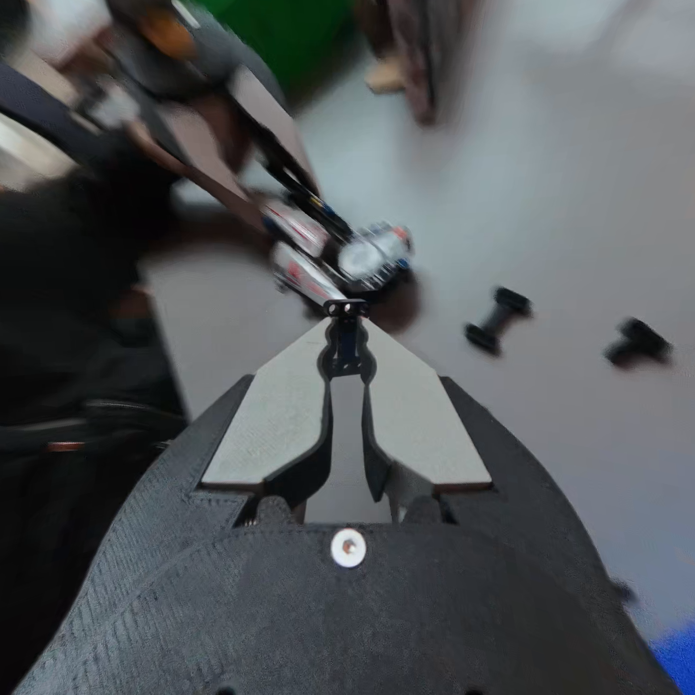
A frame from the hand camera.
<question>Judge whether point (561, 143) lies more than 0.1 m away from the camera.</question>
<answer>yes</answer>
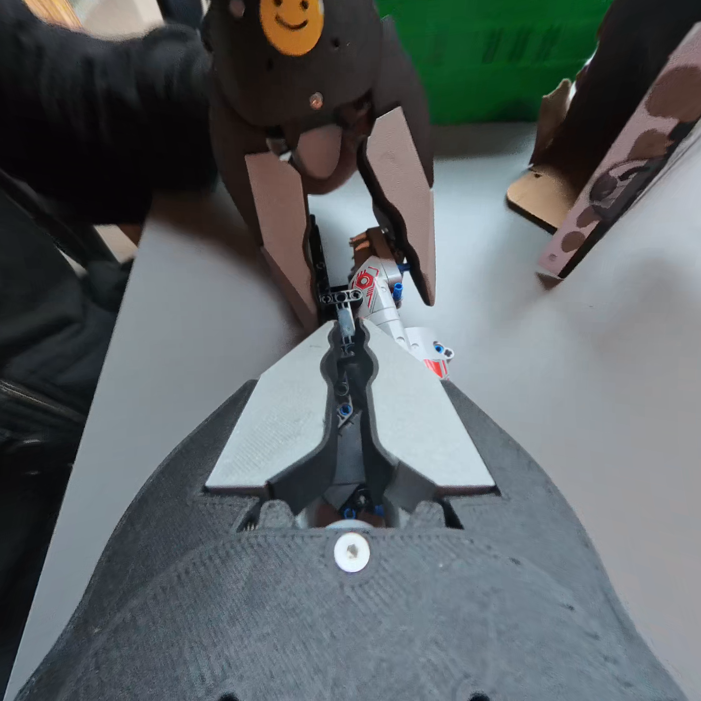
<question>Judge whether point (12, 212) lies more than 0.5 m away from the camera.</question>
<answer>no</answer>
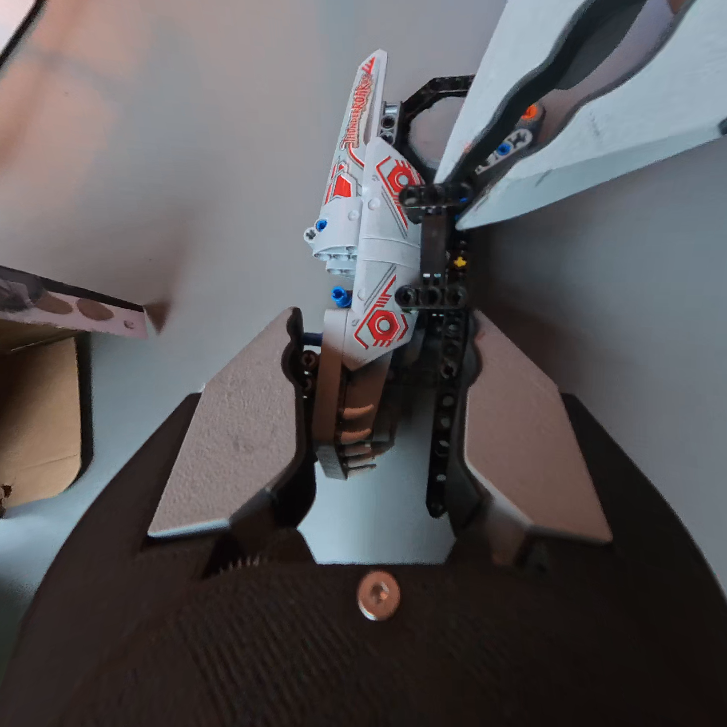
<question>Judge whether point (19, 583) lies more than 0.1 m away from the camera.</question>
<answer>yes</answer>
